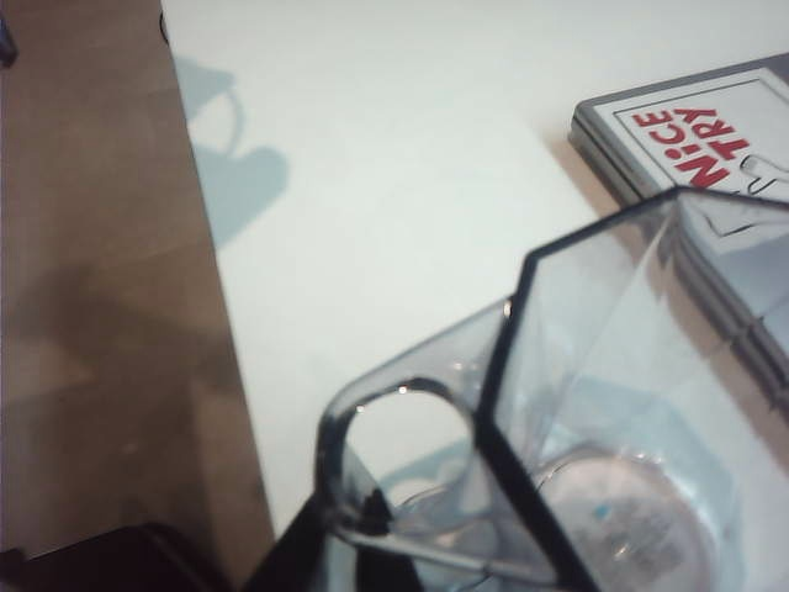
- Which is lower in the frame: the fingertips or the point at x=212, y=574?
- The point at x=212, y=574
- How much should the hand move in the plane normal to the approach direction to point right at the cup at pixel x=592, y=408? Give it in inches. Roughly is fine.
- Right 3 in, down 2 in
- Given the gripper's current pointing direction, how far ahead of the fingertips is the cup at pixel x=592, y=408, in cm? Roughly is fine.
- Approximately 8 cm
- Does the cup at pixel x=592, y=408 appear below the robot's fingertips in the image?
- No
